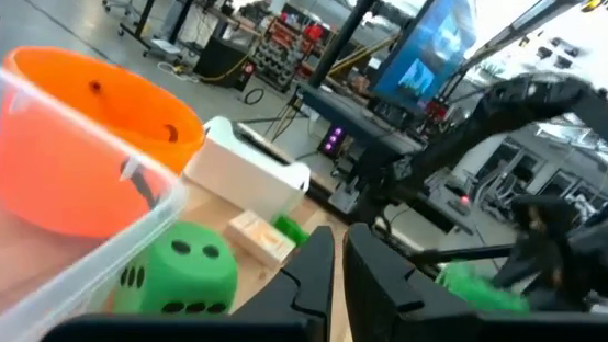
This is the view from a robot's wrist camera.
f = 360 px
Determine whether pixel column 189, row 140 is positioned at a distance of less than 2 feet from the camera. Reply YES or NO.
Answer: YES
what is distance of pixel column 463, row 227 to the camera
Round it.
Answer: 4 feet
How far back is pixel column 261, row 82 relative to pixel column 34, row 219, as seen by the camera? Round it.
Answer: 16 feet
How much further from the lens than pixel column 418, row 72 is pixel column 256, row 112? Round it.
Answer: 12 feet
